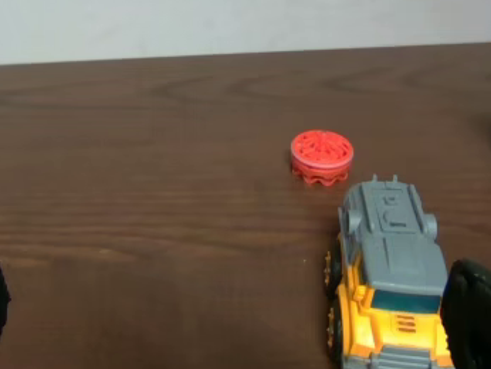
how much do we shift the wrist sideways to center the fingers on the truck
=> Approximately 8.3 cm right.
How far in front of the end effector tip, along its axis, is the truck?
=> About 10.1 cm, forward only.
